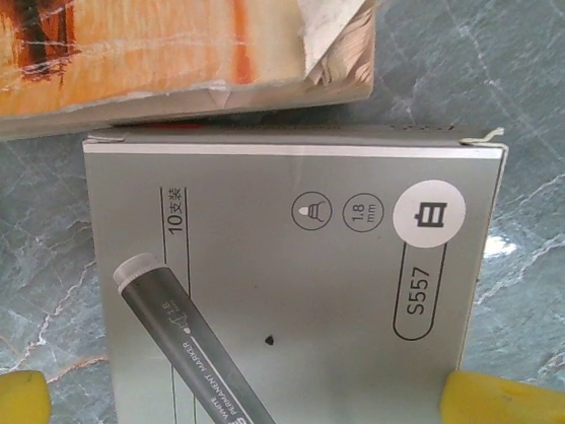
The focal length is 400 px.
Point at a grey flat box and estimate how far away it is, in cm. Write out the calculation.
Location: (291, 303)
Edges: (103, 307), (471, 307)
Size in the image = 471 - 103 = 368 px
Physical size ~ 8.0 cm
Depth = focal length * physical size / size in the image = 400 * 8.0 / 368 = 8.7 cm
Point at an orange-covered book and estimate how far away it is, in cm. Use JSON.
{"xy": [119, 51], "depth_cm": 8.0}
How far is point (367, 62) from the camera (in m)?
0.074
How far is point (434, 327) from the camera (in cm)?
8.5
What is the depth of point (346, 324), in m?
0.086
